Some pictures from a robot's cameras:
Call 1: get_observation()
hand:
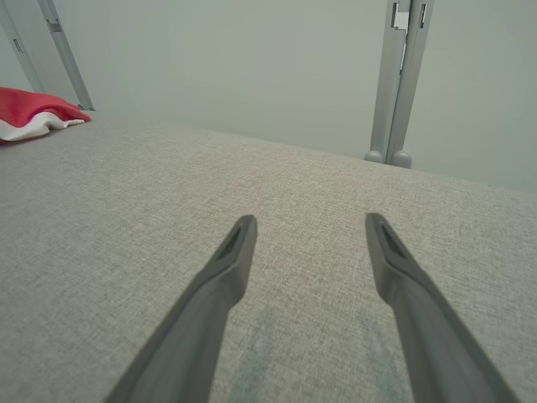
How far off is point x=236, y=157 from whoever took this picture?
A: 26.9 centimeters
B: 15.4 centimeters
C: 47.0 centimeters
A
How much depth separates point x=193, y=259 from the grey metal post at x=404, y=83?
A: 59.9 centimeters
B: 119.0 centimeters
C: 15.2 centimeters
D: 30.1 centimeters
D
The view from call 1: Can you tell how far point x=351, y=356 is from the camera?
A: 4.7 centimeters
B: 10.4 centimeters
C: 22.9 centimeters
B
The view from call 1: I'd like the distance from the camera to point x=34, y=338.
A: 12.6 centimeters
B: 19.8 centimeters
A
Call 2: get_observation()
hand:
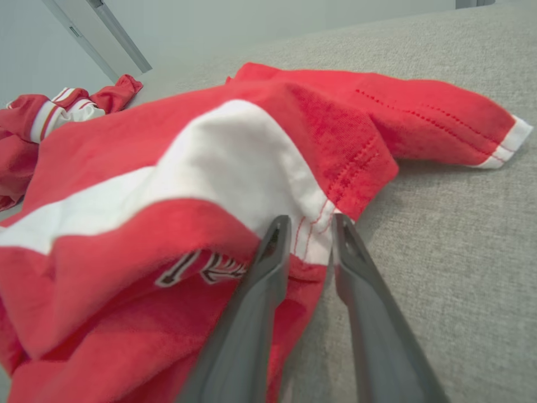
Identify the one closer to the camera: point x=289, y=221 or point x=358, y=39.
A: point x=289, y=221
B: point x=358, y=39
A
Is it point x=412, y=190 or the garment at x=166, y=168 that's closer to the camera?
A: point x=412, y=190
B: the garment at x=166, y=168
B
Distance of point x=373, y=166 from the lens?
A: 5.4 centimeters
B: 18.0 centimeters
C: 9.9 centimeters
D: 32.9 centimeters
C
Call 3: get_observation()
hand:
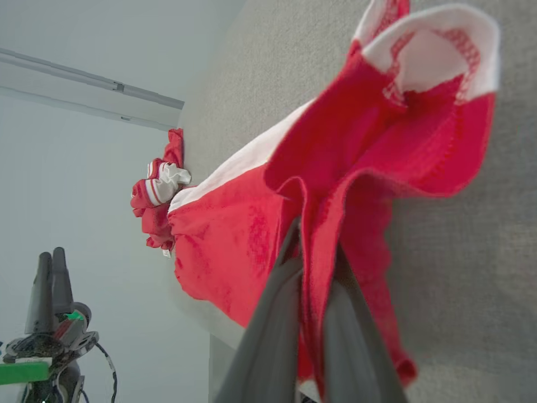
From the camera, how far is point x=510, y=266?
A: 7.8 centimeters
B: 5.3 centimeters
A
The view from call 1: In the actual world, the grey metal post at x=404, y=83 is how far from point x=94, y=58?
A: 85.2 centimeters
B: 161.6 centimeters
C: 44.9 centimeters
A
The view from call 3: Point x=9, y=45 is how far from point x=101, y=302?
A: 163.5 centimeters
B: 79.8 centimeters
B
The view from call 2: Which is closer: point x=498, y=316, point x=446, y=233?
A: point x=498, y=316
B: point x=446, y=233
A
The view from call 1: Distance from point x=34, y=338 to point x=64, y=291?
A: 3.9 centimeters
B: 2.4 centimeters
B
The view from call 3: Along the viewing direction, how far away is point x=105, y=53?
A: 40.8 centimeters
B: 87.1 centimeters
B
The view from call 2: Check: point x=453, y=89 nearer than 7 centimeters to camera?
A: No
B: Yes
A
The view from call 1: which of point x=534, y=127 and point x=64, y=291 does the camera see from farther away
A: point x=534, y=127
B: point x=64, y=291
A
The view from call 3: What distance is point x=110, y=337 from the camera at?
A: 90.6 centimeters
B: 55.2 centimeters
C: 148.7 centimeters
A
